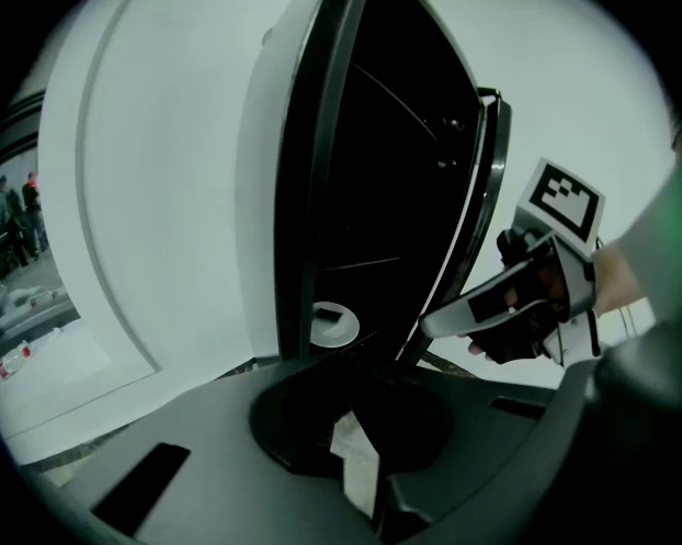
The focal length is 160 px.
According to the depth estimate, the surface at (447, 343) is 71.4 cm from the camera.
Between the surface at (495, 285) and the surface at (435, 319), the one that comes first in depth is the surface at (495, 285).
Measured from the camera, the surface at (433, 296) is 36.4 cm away.
